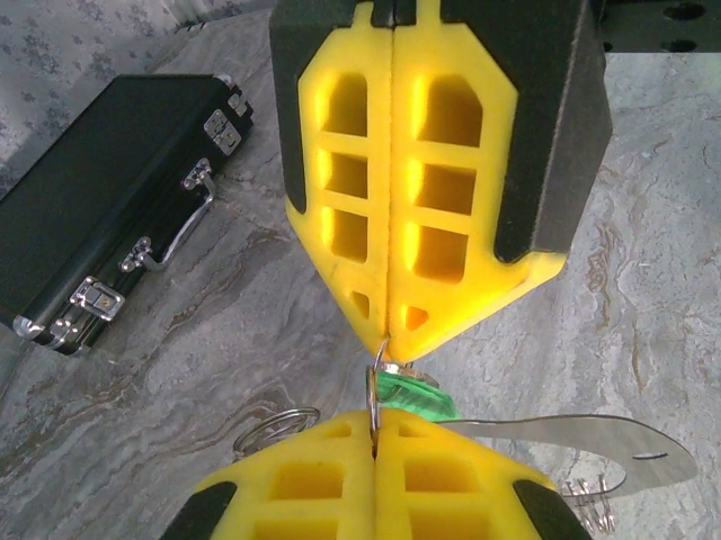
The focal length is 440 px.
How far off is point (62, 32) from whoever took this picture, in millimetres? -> 588 mm or so.
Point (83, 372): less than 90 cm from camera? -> yes
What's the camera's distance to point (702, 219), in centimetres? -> Depth: 27 cm.
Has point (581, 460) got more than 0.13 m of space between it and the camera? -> yes
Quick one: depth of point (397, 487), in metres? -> It's about 0.06 m away.
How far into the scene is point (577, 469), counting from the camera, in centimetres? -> Estimated at 23 cm.
